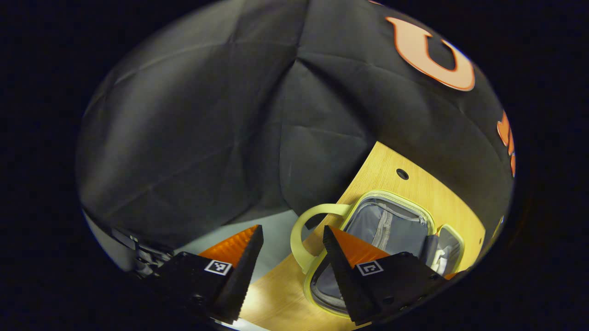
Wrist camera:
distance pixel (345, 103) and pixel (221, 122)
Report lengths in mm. Just about 482 millimetres.
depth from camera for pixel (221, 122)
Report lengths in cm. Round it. 44 centimetres.
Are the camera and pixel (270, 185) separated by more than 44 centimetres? Yes.
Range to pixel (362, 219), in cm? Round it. I'd estimate 26 centimetres.
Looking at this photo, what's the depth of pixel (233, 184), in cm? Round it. About 68 centimetres from the camera.
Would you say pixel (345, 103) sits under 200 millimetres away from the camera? No.
